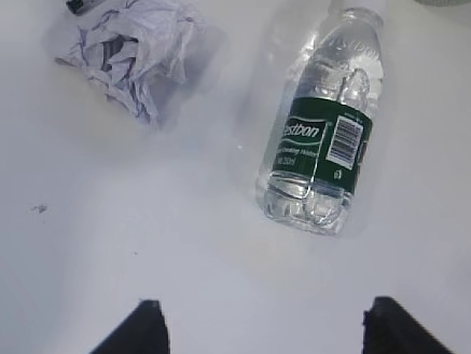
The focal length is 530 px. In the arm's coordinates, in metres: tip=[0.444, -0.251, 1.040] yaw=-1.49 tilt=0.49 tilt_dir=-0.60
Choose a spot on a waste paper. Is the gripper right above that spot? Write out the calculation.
Waste paper: at (133, 40)
Spot straight below the gripper: (140, 222)
Error right in the picture ≈ -0.006 m
Error up in the picture ≈ 0.112 m
Picture right, in the arm's axes = (cos(yaw), sin(yaw)) = (cos(-1.49), sin(-1.49)) = (0.081, -0.997)
Picture up, in the arm's axes = (-sin(yaw), cos(yaw)) = (0.997, 0.081)
Move = error right × picture right + error up × picture up = -0.006 × (0.081, -0.997) + 0.112 × (0.997, 0.081) = (0.111, 0.015) m
Goal = tip + move = (0.444, -0.251) + (0.111, 0.015) = (0.555, -0.236) m
Distance to move = √(0.111² + 0.015²) = 0.112 m
Lined up (within 0.02 m)? 0.112 ≥ 0.02, so no
